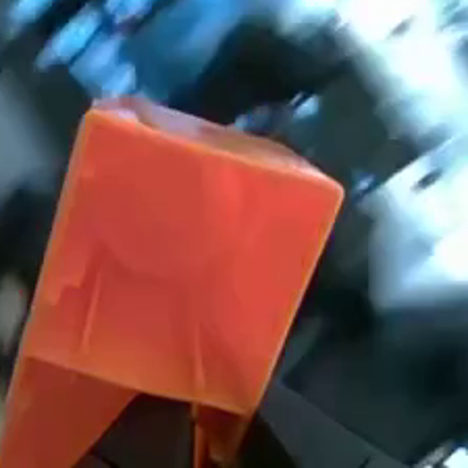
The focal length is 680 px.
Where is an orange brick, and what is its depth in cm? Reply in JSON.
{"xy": [177, 306], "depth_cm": 8.6}
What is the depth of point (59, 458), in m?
0.096
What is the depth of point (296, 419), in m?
0.083
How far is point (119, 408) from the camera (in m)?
0.093
